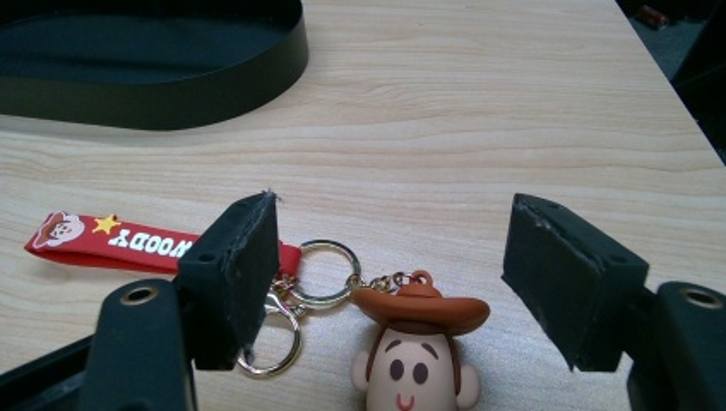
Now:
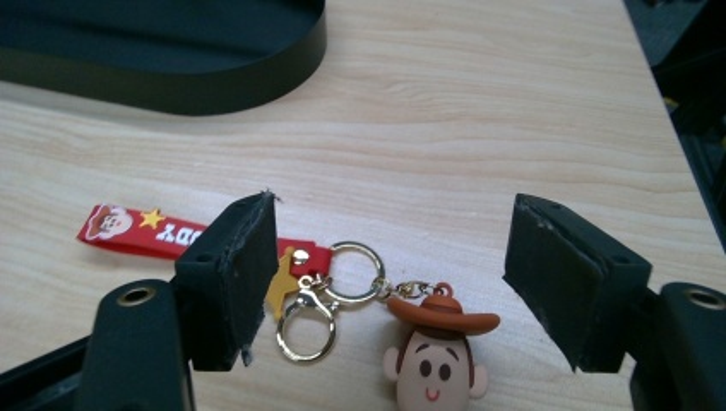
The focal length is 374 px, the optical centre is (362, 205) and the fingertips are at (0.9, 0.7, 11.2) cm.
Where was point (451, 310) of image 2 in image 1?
[428, 298]
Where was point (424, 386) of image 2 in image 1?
[395, 392]
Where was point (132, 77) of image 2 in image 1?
[105, 93]
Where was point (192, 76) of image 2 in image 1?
[163, 85]
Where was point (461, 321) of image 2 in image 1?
[438, 306]
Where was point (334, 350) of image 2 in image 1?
[299, 360]
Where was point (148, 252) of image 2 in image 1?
[101, 261]
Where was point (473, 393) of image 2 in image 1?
[460, 401]
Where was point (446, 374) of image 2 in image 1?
[421, 375]
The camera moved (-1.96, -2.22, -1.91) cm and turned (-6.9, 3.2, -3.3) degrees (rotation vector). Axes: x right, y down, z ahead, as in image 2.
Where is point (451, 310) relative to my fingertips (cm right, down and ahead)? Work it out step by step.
Match in image 1: (428, 298)
Lens distortion: small
Corrected for the turn = (428, 298) rotated by (6.9, -3.2, 3.3) degrees = (401, 254)
Disparity in y = 254 - 310 = -56 px
Pixels from centre = 254 - 205 = 49 px
Depth = (focal length × move down - pixels from centre × move ahead) / disparity = (374 × (-2.22) - 49 × (-1.91)) / (-56) = (-830.28 - (-93.59)) / (-56) = -736.69 / (-56) = 13.2 cm
Right of the camera = (x - centre x) × depth / focal length = (451 - 362) × 13.2 / 374 = 3.1 cm
Down from the camera = (y - centre y) × depth / focal length = (310 - 205) × 13.2 / 374 = 3.7 cm
From the fingertips = (right, down, depth) - fingertips = (3.1, 3.7, 13.2) - (0.9, 0.7, 11.2) = (2.2, 3.0, 2.0) cm
Between the fingers? no
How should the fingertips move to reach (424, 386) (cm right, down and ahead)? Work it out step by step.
Match in image 1: (395, 392)
Lens distortion: small
Corrected for the turn = (395, 392) rotated by (6.9, -3.2, 3.3) degrees = (364, 339)
Disparity in x = 364 - 424 = -60 px
Pixels from centre = 364 - 362 = 2 px
Depth = (focal length × move right - pixels from centre × move ahead) / disparity = (374 × (-1.96) - 2 × (-1.91)) / (-60) = (-733.04 - (-3.82)) / (-60) = -729.22 / (-60) = 12.2 cm
Right of the camera = (x - centre x) × depth / focal length = (424 - 362) × 12.2 / 374 = 2.0 cm
Down from the camera = (y - centre y) × depth / focal length = (386 - 205) × 12.2 / 374 = 5.9 cm
From the fingertips = (right, down, depth) - fingertips = (2.0, 5.9, 12.2) - (0.9, 0.7, 11.2) = (1.1, 5.2, 1.0) cm
Between the fingers? no
